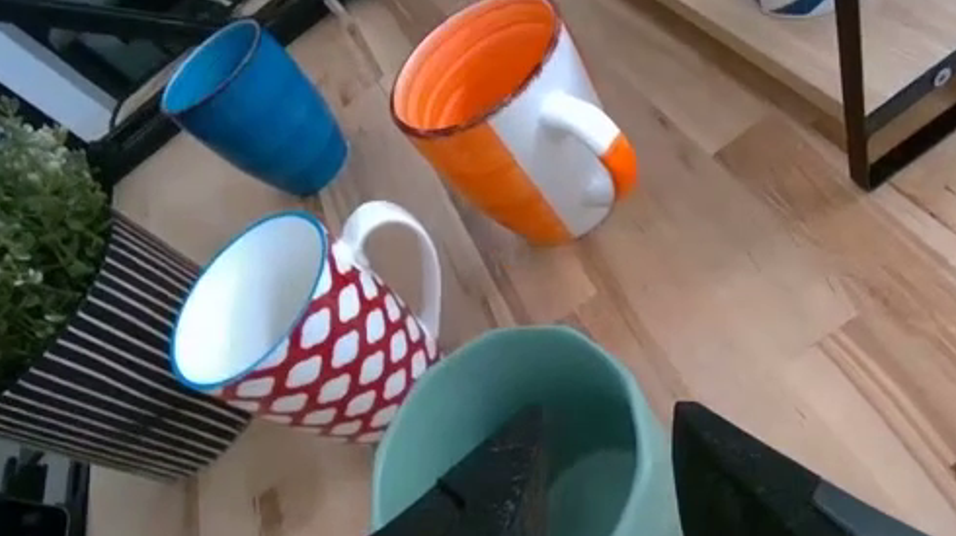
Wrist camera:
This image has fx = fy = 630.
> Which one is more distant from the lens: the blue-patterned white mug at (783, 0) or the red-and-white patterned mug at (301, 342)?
the blue-patterned white mug
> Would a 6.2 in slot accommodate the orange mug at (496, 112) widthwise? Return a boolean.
true
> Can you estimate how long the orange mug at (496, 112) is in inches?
4.8 in
